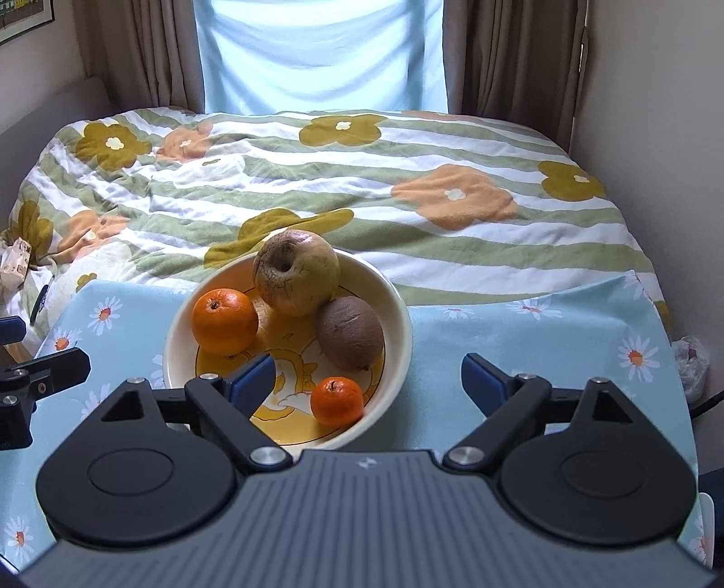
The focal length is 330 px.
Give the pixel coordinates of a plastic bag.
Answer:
[690, 367]

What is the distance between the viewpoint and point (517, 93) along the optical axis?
3.585ft

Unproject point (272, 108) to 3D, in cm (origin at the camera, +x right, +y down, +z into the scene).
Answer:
(-43.0, -77.8, 137.5)

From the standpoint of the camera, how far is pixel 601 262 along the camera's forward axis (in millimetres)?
540

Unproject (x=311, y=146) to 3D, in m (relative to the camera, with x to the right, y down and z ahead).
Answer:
(-0.156, -0.380, 0.922)

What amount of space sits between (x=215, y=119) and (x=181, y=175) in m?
0.334

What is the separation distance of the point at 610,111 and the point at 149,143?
165.0 cm

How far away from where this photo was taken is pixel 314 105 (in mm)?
1353

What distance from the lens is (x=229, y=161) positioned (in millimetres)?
878

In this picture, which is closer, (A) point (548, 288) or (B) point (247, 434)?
(B) point (247, 434)

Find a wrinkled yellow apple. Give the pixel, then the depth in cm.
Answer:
(297, 272), 25.0 cm

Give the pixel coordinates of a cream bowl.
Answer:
[401, 312]

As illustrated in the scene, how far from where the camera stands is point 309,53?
1197 millimetres

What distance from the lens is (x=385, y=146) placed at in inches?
35.40

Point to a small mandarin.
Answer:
(337,401)

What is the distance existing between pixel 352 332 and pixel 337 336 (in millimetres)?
11

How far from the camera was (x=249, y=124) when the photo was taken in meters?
1.012

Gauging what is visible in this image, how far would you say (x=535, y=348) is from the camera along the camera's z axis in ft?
0.868

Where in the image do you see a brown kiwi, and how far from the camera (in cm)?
[350, 334], 23.8 cm

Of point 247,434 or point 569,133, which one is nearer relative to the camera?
point 247,434

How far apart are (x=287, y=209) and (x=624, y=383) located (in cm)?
68.9

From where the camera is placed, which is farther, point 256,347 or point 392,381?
point 256,347
